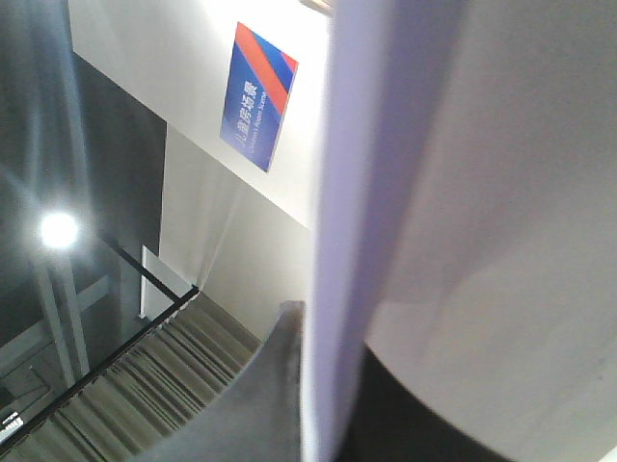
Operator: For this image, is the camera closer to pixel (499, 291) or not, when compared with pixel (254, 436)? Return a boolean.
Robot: false
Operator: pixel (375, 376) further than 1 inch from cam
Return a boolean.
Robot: true
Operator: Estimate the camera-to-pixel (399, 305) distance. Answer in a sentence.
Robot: Along the camera's viewing axis, pixel (399, 305) is 10.5 inches out.
